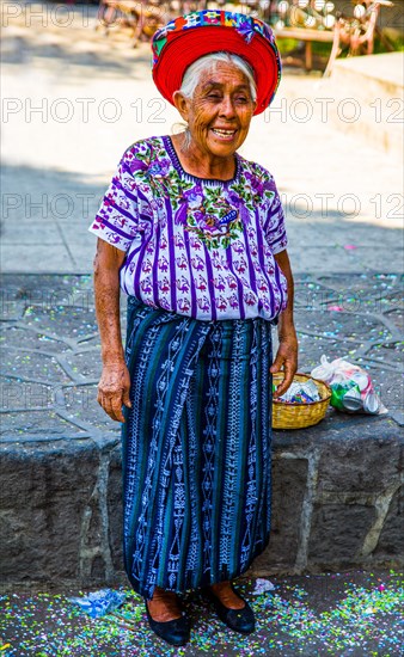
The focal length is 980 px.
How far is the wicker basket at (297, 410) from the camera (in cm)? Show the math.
Edge pixels: (272, 401), (330, 401)
Actual size ~ 19.7 cm
Size in the image = 330 - 272 = 58 px
Depth = focal length * actual size / size in the image = 980 * 19.7 / 58 = 332.9 cm
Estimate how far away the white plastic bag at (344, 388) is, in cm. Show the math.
Edge pixels: (323, 355), (365, 413)
Actual size ~ 26.0 cm
Size in the image = sqrt((365 - 323)**2 + (413 - 355)**2) = 72 px
Depth = focal length * actual size / size in the image = 980 * 26.0 / 72 = 353.9 cm
